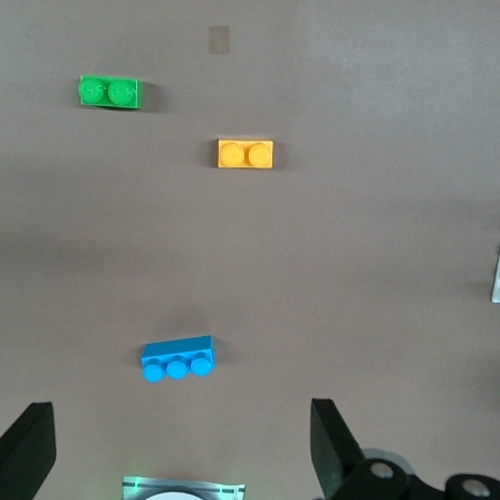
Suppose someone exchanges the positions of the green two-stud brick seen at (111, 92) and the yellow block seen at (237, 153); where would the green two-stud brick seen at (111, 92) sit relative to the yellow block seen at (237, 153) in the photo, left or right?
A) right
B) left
A) right
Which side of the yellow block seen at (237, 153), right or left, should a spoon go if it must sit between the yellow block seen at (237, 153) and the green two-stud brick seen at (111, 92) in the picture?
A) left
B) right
A) left
